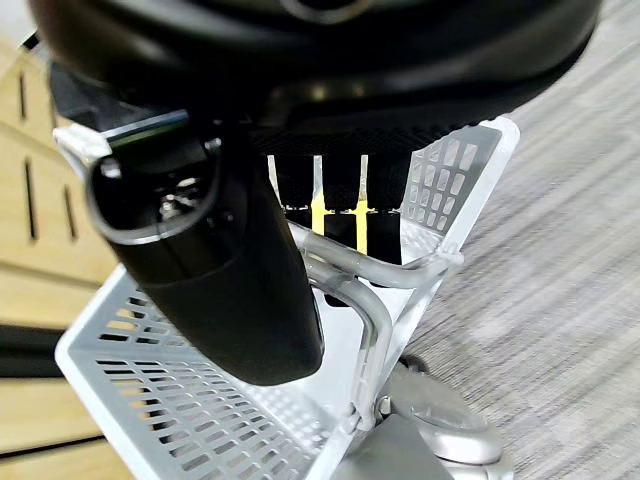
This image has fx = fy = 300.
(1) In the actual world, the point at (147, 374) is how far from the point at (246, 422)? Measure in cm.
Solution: 11.3
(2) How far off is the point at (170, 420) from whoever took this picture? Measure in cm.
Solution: 26.8
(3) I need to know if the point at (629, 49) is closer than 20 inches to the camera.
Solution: nope
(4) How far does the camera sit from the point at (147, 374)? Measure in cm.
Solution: 31.1
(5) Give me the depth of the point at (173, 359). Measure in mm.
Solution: 348
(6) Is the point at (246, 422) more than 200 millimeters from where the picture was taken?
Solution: yep
